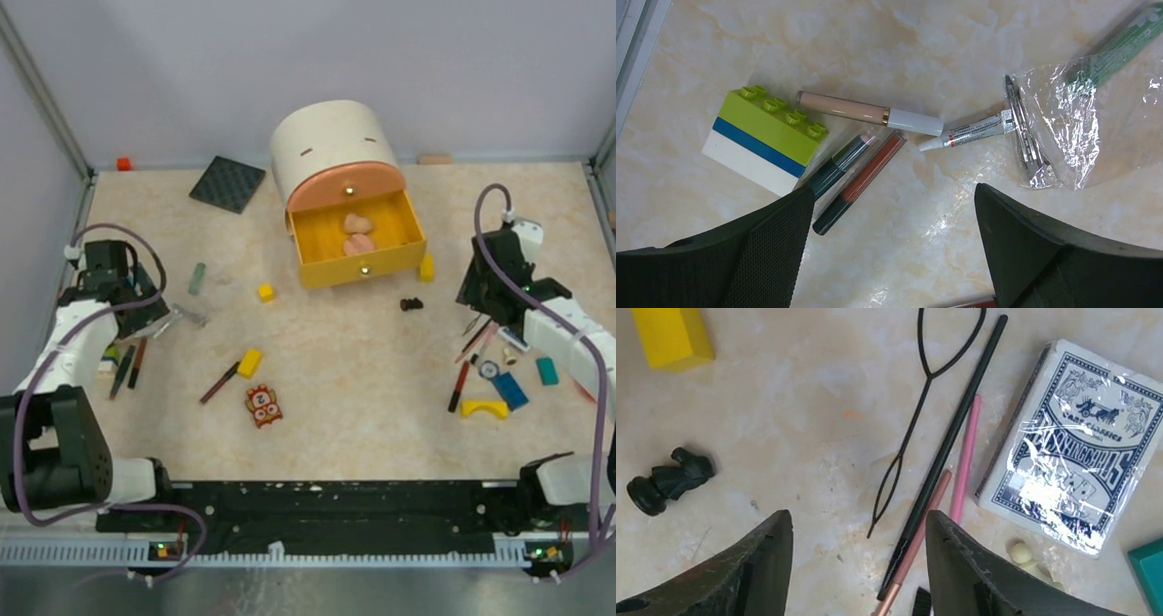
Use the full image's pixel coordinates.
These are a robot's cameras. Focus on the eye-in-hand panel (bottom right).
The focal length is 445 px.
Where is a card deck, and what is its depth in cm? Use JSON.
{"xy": [1080, 445], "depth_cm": 21.3}
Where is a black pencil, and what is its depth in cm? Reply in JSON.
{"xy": [946, 448], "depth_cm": 23.4}
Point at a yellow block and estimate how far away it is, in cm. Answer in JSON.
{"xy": [668, 314], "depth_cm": 21.9}
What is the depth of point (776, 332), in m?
0.241
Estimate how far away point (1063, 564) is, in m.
0.238
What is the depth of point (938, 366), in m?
0.235
